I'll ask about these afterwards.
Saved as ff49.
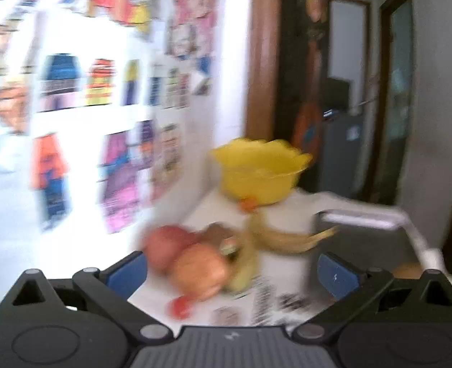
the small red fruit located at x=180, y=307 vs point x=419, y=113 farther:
Point x=419, y=113.
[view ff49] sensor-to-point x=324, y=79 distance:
54.0 inches.
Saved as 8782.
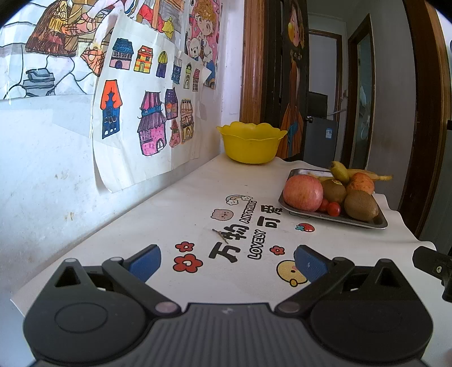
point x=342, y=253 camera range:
9.1 inches.
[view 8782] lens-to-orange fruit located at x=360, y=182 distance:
13.8 inches.
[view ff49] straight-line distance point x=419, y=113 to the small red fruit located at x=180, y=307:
69.0 inches.
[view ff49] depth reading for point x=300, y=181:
51.3 inches.
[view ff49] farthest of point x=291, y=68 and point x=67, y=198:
Point x=291, y=68.
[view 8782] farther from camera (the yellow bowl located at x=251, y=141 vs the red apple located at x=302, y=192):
The yellow bowl.
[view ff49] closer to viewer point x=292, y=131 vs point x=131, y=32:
Point x=131, y=32.
